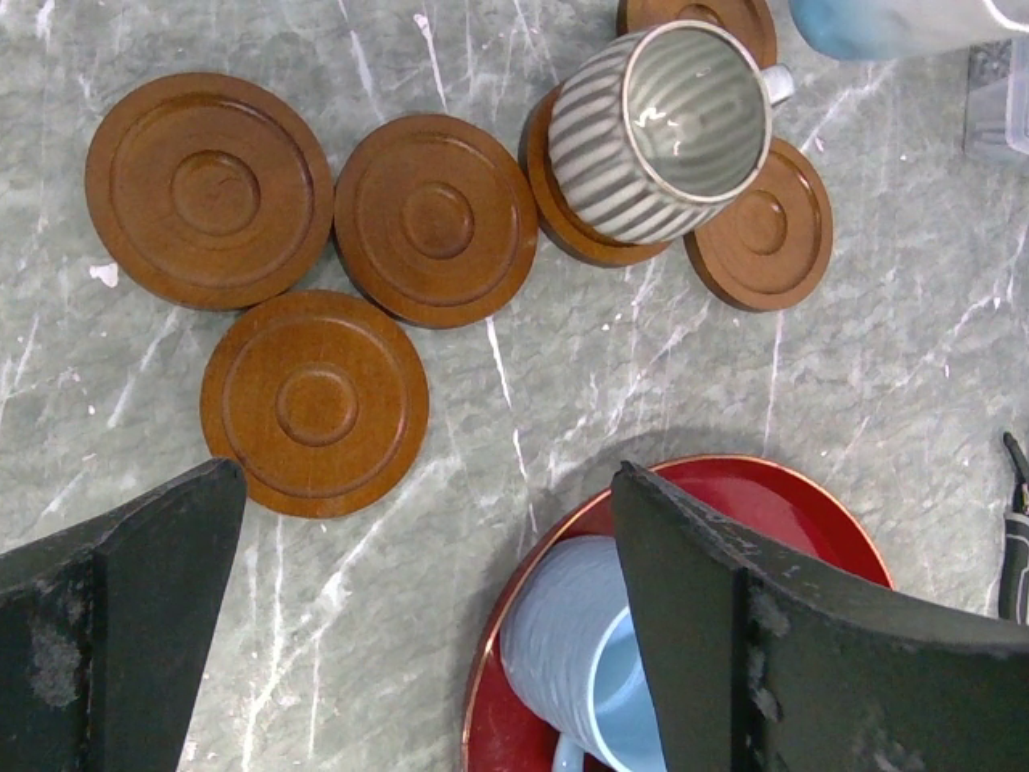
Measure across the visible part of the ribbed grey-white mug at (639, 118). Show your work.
Actual size: about 9.9 cm
Edge pixels: (570, 77), (748, 184)
Apparent size = sqrt((748 - 570)^2 + (184 - 77)^2) = 208 px
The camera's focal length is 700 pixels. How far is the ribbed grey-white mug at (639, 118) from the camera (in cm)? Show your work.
Depth = focal length * actual size / apparent size = 700 * 9.9 / 208 = 33.3 cm
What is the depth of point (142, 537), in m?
0.10
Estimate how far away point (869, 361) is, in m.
0.47
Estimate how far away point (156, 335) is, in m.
0.32
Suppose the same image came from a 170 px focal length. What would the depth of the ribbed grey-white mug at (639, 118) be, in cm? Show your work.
Depth = focal length * actual size / apparent size = 170 * 9.9 / 208 = 8.1 cm
